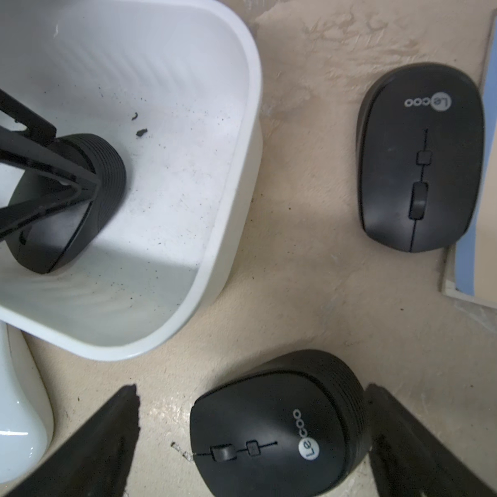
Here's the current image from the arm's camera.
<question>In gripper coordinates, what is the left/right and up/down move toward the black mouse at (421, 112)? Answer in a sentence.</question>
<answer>Go 0.083 m right and 0.081 m up.</answer>
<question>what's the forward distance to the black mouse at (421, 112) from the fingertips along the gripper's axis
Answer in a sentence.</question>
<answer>That'd be 0.090 m.</answer>
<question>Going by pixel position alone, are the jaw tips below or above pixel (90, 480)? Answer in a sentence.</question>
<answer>The jaw tips appear above pixel (90, 480) in the picture.</answer>
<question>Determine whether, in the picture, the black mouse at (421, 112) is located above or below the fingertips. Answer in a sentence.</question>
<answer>In the picture, the black mouse at (421, 112) is above the fingertips.</answer>
